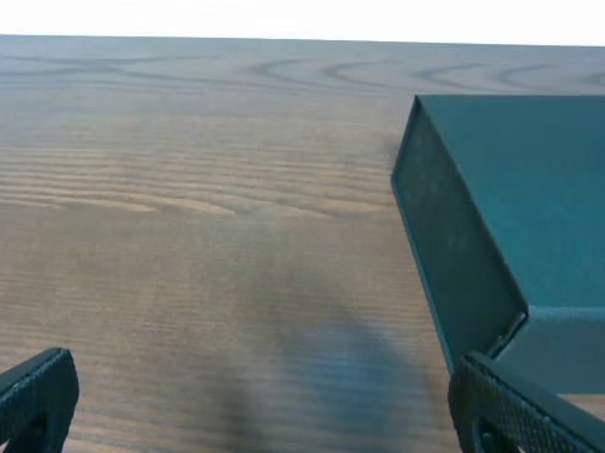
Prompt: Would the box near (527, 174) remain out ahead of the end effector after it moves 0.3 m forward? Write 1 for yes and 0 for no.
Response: 0

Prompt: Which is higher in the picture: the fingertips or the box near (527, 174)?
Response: the box near (527, 174)

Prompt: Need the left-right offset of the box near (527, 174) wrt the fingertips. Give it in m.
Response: right 0.148 m

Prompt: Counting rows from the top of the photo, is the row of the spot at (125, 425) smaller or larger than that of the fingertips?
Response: larger

